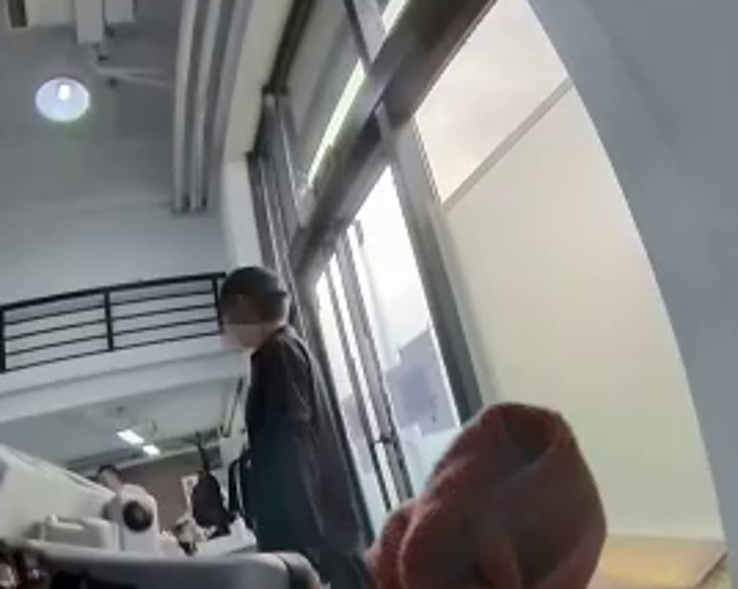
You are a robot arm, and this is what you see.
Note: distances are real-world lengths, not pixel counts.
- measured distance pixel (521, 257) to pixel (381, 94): 1.0 m.
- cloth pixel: (491, 499)
